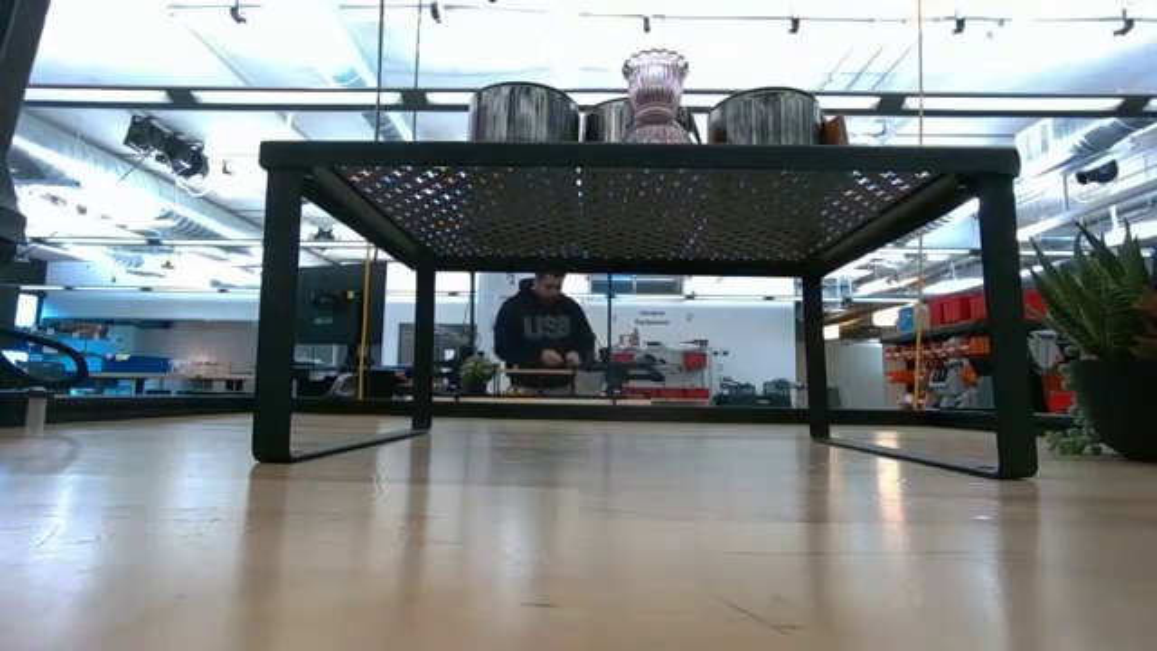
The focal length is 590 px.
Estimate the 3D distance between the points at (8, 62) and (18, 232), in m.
0.12
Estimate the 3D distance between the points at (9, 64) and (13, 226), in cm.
11.0
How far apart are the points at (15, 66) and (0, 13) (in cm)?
3.2
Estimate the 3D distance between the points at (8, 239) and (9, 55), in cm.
12.5
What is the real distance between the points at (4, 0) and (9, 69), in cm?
4.4
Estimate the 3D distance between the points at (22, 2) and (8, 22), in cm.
1.9
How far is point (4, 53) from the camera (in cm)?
39.5
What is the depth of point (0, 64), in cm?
39.4
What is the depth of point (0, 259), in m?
0.42
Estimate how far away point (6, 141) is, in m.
0.41
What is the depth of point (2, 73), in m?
0.40
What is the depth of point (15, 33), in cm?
40.2
